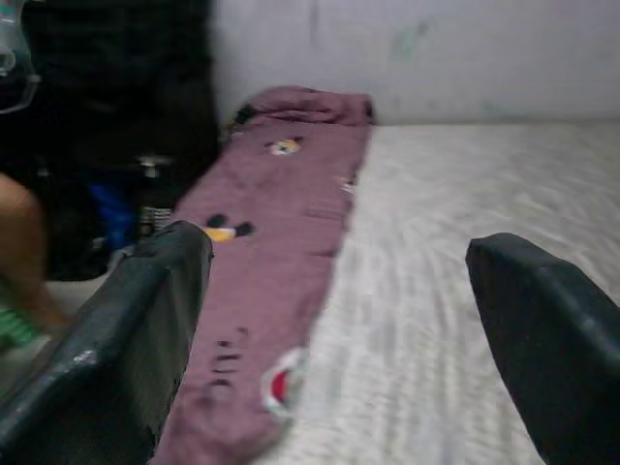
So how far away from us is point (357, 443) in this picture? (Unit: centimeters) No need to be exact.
48 cm
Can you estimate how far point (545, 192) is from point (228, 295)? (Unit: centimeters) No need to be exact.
77 cm
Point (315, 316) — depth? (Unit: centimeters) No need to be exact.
65 cm
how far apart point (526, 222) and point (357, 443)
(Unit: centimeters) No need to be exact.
60 cm
